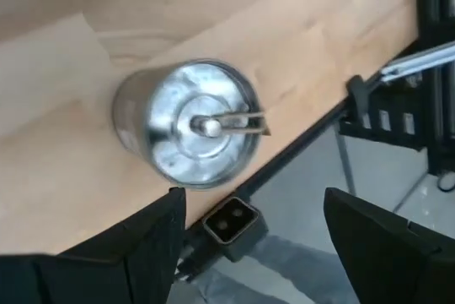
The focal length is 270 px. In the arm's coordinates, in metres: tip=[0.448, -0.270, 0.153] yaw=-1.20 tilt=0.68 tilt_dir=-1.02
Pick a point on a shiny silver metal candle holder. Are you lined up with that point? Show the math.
Shiny silver metal candle holder: at (190, 120)
Where the gripper would land, going straight down: (183, 168)
Gap right in the picture ≈ 0.005 m
Gap up in the picture ≈ 0.027 m
Picture right, in the arm's axes = (cos(yaw), sin(yaw)) = (cos(-1.20), sin(-1.20)) = (0.362, -0.932)
Picture up, in the arm's axes = (-sin(yaw), cos(yaw)) = (0.932, 0.362)
Move = gap right × picture right + gap up × picture up = 0.005 × (0.362, -0.932) + 0.027 × (0.932, 0.362) = (0.027, 0.005) m
Goal = tip + move = (0.448, -0.270) + (0.027, 0.005) = (0.475, -0.265) m
Distance to move = √(0.027² + 0.005²) = 0.027 m
Lined up (within 0.02 m)? 0.027 ≥ 0.02, so no
